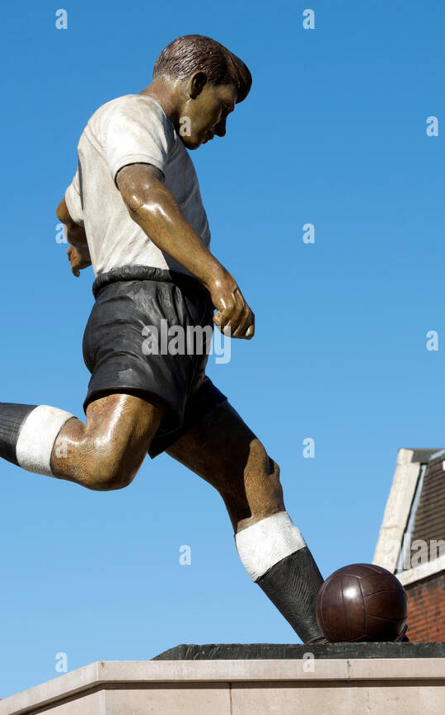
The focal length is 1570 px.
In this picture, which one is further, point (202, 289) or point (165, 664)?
point (202, 289)

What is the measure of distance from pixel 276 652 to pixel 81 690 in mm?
710

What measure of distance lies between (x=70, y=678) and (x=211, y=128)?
2330 millimetres

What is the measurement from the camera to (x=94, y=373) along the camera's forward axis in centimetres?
564

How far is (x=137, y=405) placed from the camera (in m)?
5.50

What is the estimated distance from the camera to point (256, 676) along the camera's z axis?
4959mm

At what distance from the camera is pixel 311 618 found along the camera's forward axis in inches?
231

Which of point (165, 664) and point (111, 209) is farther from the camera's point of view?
point (111, 209)

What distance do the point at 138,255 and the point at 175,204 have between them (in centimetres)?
34

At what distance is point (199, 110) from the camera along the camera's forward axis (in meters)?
6.17

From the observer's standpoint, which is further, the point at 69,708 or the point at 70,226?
the point at 70,226

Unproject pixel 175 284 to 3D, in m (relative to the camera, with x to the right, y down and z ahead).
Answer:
(-0.17, -0.27, 5.81)

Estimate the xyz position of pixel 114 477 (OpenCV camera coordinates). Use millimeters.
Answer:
(-373, 414, 5429)

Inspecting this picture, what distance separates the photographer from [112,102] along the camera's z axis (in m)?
6.01

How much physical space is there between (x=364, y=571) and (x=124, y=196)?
158 cm

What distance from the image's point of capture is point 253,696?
4969 millimetres

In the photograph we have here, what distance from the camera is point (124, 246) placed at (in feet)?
19.2

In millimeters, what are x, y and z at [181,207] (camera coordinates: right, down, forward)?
(-156, -573, 6007)

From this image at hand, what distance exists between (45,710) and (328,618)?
3.36ft

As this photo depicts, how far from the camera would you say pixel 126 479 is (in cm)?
548

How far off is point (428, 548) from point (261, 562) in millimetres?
24691
